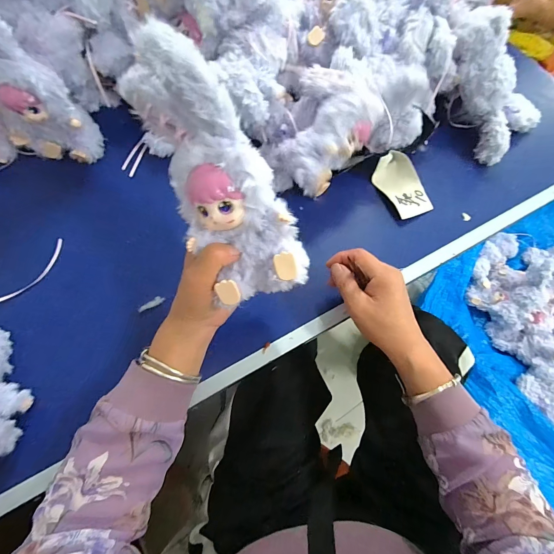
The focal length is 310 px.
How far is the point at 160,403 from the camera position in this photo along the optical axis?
31.0cm

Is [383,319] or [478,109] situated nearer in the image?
[383,319]

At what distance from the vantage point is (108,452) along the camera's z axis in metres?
0.29

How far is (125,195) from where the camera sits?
0.48 m

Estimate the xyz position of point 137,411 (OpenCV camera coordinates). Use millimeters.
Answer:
(-130, 127, 299)

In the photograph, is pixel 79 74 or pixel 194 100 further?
pixel 79 74

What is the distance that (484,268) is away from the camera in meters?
0.93

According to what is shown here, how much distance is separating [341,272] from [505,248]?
0.91m

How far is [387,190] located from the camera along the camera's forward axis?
1.541ft

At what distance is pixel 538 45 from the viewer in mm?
837

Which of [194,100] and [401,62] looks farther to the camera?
[401,62]

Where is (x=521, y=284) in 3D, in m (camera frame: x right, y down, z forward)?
(0.739, 0.022, 0.898)

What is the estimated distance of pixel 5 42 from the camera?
1.204 feet

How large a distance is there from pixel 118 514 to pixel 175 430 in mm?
77

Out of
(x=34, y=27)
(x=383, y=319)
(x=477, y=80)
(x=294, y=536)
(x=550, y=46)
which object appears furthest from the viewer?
(x=550, y=46)

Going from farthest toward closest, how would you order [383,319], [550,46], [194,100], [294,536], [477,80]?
[550,46]
[477,80]
[294,536]
[383,319]
[194,100]

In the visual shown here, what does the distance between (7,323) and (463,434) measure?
1.723ft

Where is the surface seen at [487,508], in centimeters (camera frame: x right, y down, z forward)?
(20.3, 22.4, 28.9)

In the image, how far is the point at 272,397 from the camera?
0.45 meters

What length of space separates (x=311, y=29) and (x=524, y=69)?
456mm

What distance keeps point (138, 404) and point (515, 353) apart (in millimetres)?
978

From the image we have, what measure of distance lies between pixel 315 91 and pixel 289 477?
0.52 m

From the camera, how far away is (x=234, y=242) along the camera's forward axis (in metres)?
0.28
